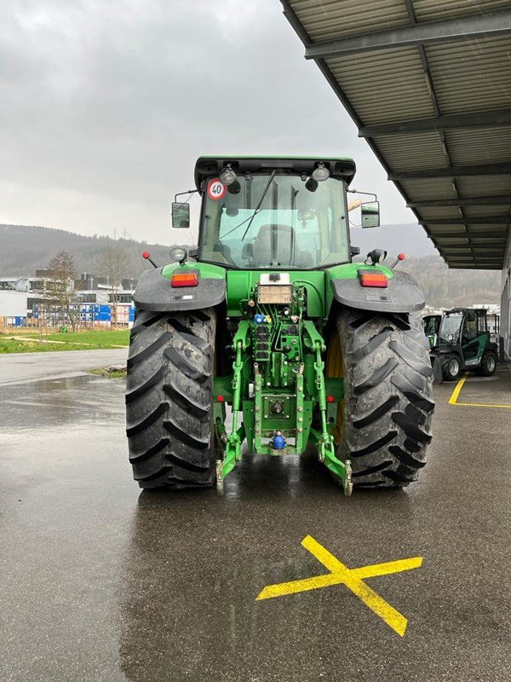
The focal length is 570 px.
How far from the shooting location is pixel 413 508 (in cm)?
439

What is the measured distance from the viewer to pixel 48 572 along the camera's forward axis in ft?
10.8

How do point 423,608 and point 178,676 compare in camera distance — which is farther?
point 423,608

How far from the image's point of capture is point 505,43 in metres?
9.55

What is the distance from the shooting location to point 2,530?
3963mm

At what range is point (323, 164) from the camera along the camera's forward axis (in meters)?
5.12

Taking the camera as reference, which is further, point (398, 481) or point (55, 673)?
point (398, 481)

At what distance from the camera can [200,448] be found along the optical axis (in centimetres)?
421

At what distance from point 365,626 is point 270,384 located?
6.96 ft

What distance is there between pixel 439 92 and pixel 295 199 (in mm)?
8012

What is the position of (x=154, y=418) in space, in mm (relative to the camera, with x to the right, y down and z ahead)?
(-738, 563, 4152)

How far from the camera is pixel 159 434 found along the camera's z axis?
164 inches

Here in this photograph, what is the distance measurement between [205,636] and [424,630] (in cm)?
103

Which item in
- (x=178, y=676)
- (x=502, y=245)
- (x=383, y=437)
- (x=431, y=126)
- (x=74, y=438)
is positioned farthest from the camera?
(x=502, y=245)

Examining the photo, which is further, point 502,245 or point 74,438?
point 502,245

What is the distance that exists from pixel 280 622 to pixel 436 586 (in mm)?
961

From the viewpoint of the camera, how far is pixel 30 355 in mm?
23812

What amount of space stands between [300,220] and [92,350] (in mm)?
23594

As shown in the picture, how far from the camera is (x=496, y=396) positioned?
1234 cm

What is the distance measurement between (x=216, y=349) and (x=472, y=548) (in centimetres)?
267

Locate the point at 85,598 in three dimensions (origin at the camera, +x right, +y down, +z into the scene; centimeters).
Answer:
(-89, 134, 296)

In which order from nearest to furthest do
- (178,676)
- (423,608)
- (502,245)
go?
(178,676) < (423,608) < (502,245)

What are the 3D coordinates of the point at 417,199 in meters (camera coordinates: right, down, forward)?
(5.59, -4.85, 19.56)
